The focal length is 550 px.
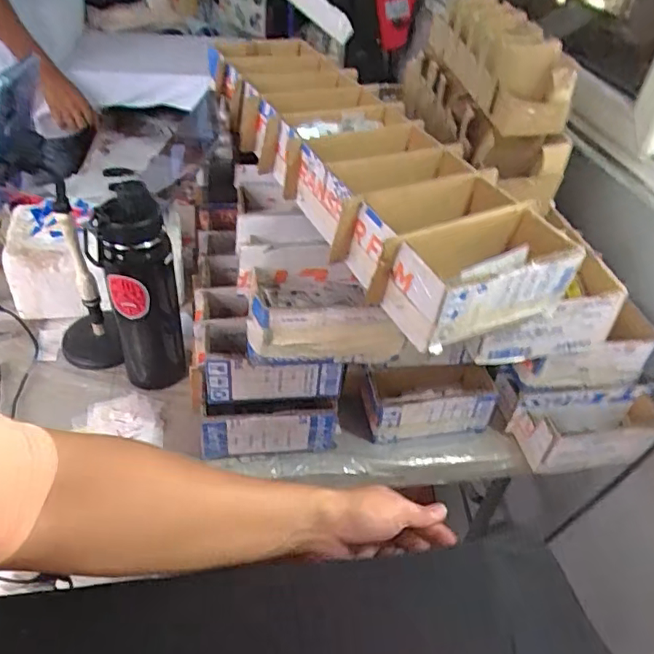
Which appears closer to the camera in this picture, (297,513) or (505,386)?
(297,513)

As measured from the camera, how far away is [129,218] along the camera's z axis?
0.606m

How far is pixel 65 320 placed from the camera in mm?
835

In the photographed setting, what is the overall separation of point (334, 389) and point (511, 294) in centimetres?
24.2

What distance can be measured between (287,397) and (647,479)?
17.94 inches

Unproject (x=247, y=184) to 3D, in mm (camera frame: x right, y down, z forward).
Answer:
(-109, -194, 753)

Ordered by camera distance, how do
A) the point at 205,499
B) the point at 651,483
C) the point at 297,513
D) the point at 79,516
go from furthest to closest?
the point at 651,483, the point at 297,513, the point at 205,499, the point at 79,516

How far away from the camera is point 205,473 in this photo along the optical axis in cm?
42.2

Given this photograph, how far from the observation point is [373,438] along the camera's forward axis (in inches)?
28.22

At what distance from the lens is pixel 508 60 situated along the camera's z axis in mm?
644

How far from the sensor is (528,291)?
0.498 metres

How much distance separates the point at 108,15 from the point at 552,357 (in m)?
2.016

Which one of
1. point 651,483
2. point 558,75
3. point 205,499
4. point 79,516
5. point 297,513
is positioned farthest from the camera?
point 651,483

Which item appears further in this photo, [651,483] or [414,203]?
[651,483]

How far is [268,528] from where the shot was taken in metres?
0.453

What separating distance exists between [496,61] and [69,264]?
24.14 inches

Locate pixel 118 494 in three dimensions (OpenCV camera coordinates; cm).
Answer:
(-13.8, 11.1, 36.5)

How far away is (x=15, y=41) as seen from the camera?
123.9 cm

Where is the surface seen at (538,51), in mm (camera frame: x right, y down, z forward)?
(248, -323, 649)

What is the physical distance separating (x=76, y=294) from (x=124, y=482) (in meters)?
0.523

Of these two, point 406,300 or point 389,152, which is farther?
point 389,152

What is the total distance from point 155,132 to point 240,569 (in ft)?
4.466

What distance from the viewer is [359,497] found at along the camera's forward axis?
493 millimetres
